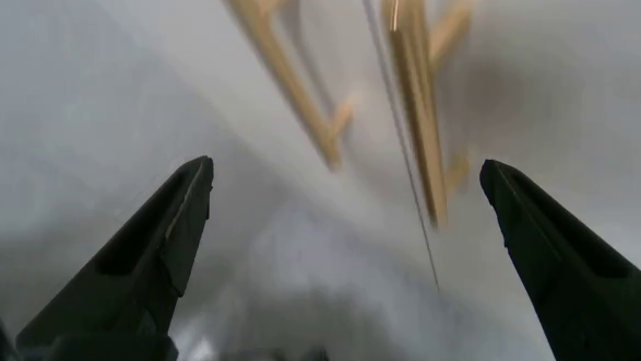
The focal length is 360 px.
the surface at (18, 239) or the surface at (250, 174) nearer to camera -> the surface at (18, 239)
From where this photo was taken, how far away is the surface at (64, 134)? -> about 47.4cm
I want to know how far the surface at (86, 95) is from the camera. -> about 46.9cm
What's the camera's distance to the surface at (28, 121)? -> about 44.0cm
